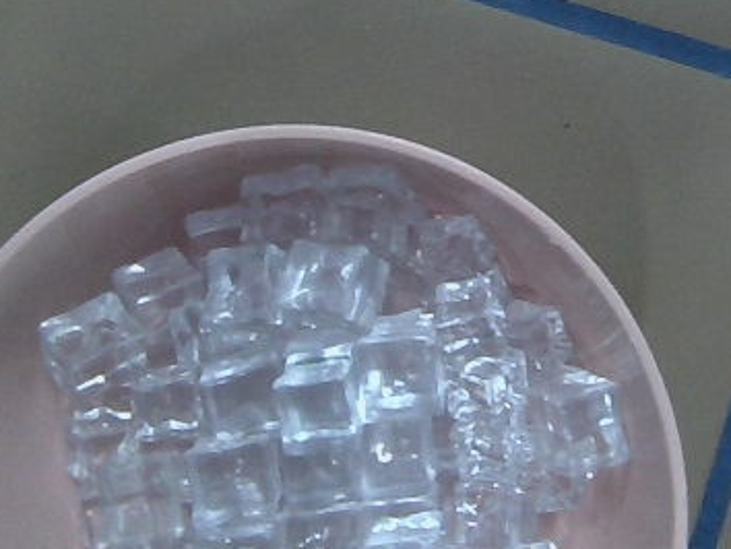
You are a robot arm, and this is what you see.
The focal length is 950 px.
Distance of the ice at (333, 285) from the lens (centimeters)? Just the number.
27.7
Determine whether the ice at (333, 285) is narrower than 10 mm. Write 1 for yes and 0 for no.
0
